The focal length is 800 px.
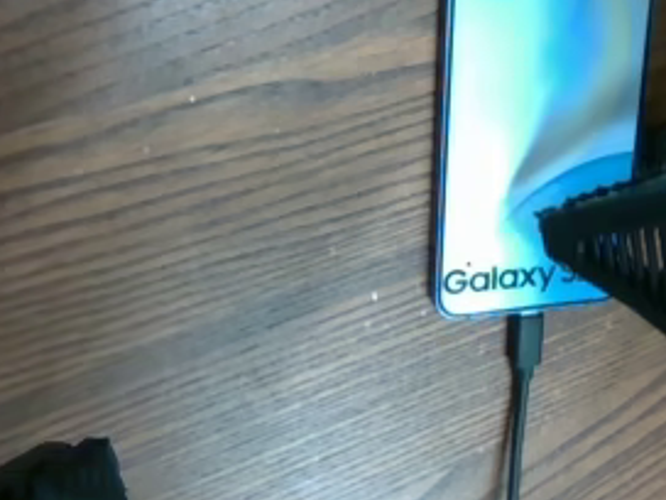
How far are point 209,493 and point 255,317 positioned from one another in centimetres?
6.4

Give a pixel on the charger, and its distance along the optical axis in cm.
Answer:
(517, 474), 30.6 cm

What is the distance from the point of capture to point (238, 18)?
23.5 cm

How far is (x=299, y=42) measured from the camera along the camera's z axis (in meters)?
0.241

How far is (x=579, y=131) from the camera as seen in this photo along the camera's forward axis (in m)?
0.262

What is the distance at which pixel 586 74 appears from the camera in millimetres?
256

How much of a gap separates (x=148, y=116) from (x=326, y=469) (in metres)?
0.137

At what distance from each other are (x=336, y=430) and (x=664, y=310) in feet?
0.408

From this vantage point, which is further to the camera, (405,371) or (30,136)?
(405,371)

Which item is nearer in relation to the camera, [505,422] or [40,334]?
[40,334]

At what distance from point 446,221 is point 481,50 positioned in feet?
0.188

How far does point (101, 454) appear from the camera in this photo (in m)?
0.101

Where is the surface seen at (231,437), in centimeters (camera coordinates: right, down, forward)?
(-3.2, 6.2, 27.7)

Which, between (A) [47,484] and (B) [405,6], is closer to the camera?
(A) [47,484]

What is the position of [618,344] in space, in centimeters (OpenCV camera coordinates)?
(11.4, 3.8, 30.6)

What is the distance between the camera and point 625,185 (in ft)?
0.710

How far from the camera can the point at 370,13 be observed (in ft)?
0.796

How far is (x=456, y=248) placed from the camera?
0.267 metres
